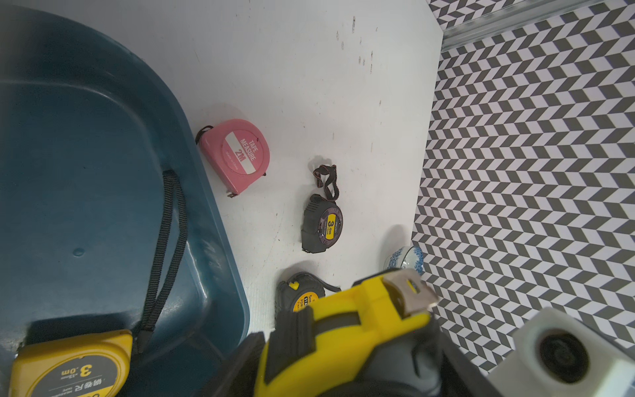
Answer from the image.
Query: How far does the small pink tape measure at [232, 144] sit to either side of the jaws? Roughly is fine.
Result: 4 inches left.
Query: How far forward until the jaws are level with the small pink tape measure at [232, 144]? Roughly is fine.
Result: 7 inches.
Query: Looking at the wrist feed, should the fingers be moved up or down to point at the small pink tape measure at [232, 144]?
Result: Up.
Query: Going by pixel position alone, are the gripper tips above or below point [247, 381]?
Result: Above.
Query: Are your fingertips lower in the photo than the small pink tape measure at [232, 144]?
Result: Yes.
